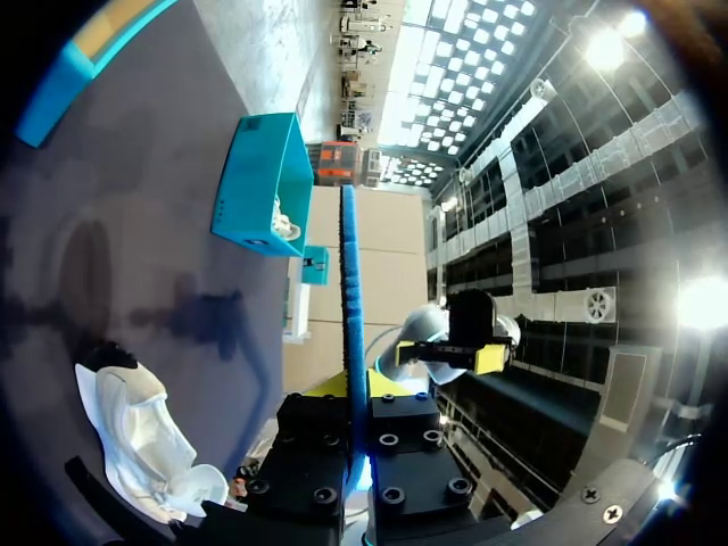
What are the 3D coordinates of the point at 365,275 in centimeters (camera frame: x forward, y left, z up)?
(248.9, -4.1, 3.0)

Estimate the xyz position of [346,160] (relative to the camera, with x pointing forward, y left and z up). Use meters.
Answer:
(3.924, 0.273, 2.099)

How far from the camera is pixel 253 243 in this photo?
0.55 metres

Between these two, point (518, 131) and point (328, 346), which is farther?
point (518, 131)

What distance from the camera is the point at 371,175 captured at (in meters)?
3.96

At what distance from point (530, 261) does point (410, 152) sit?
5046 mm

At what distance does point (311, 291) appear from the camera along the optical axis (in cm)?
239.9

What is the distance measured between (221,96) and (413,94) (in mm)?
6765

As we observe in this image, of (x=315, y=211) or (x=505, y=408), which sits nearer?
(x=315, y=211)

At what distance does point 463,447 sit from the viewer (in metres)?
4.59

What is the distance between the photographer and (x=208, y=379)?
412 mm

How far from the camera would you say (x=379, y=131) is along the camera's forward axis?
6.29 meters

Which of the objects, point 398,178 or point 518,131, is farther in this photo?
point 398,178

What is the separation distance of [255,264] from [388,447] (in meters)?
0.73

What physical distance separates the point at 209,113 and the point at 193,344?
1.478 feet

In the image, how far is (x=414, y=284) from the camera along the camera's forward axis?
8.174 feet

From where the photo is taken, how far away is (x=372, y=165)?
397.8cm

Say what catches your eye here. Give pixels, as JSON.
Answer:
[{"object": "insole", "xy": [350, 273]}]
